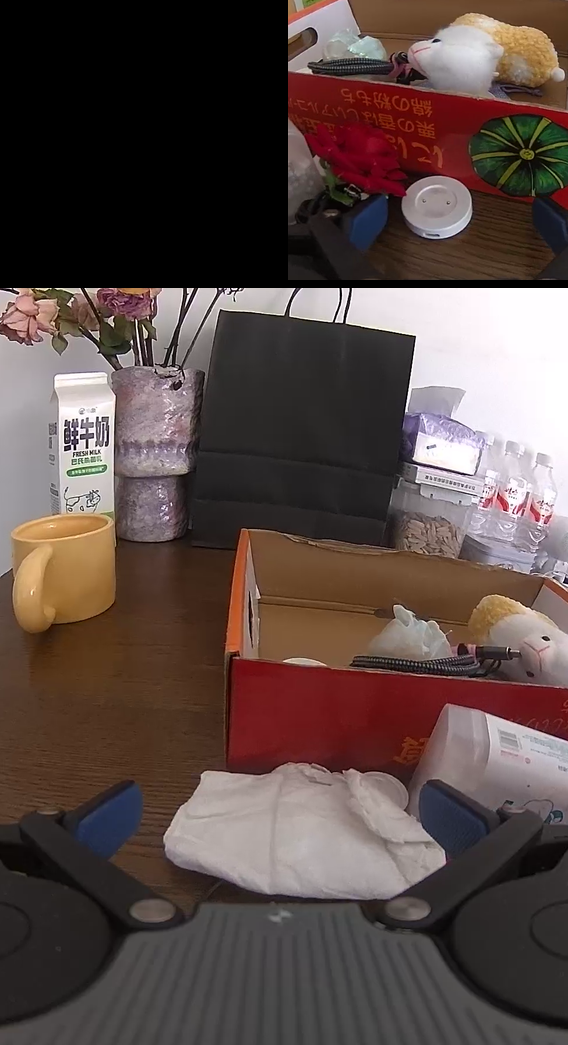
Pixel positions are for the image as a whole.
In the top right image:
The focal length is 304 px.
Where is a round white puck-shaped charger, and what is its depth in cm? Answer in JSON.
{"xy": [438, 208], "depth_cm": 16.6}
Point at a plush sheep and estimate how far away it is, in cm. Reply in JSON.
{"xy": [486, 53], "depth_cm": 19.9}
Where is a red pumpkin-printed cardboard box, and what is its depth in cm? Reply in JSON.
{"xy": [525, 155], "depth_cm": 15.2}
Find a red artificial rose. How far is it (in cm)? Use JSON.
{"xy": [363, 158], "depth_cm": 14.6}
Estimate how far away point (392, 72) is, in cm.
24.2
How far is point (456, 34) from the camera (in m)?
0.210
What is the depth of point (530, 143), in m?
0.146
